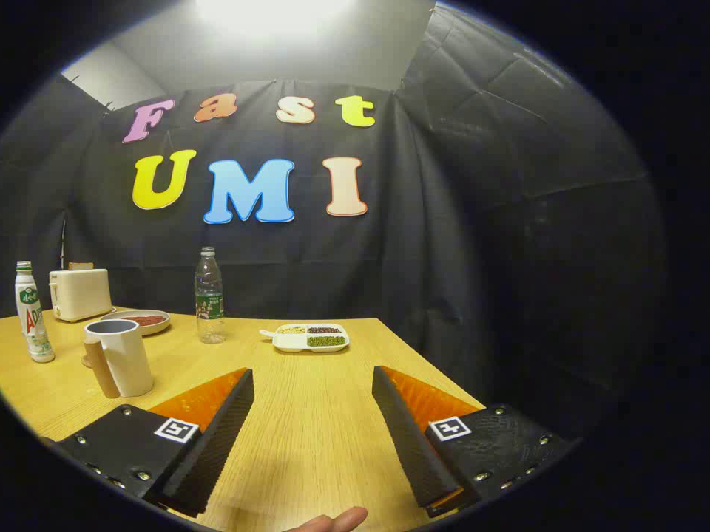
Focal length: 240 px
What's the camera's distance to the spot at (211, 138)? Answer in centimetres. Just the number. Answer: 79.4
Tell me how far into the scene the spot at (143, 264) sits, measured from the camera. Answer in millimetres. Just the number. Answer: 688
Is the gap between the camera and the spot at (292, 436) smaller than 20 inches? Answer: Yes.
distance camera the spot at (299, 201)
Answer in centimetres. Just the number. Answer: 87.3
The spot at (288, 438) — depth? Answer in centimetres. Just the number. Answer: 16.9
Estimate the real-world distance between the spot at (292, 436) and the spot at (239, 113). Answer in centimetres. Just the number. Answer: 131.3
